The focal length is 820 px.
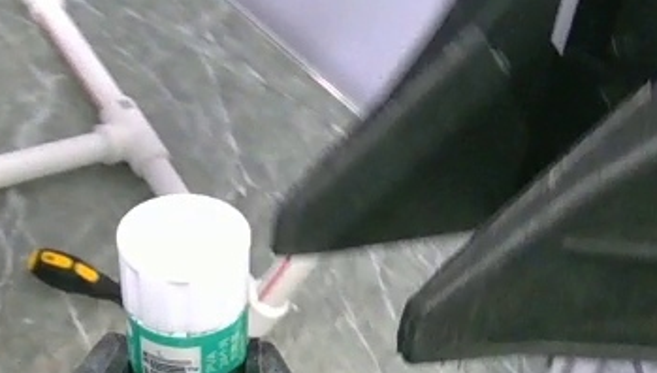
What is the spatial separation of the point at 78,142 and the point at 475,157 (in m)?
0.508

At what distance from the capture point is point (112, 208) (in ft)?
2.170

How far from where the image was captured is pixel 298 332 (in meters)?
0.673

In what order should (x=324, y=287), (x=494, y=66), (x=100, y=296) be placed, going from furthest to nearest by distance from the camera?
(x=324, y=287) > (x=100, y=296) > (x=494, y=66)

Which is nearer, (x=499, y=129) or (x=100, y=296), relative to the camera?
(x=499, y=129)

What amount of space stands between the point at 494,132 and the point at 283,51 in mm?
705

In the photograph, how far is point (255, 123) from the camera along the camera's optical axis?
2.643 ft

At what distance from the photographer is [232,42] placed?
0.867 meters

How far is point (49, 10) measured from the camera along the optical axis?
73.3 cm

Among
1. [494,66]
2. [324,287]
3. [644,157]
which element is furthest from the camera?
[324,287]

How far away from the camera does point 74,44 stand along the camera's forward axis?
72.2cm

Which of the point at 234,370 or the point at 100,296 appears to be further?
the point at 100,296

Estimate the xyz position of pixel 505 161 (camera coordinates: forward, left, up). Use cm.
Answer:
(21.7, -4.5, 0.6)

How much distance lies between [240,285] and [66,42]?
0.663 m

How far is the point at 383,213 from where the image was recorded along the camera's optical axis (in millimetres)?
198

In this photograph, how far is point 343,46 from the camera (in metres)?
0.926

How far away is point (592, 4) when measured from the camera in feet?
0.721

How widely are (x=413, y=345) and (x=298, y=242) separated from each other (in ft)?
0.151

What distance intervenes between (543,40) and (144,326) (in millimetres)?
136

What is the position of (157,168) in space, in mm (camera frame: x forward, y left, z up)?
(679, 146, 15)

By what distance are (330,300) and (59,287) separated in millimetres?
238

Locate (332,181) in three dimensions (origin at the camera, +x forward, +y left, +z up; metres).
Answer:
(0.185, 0.000, 0.001)

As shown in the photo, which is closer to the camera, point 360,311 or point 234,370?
point 234,370
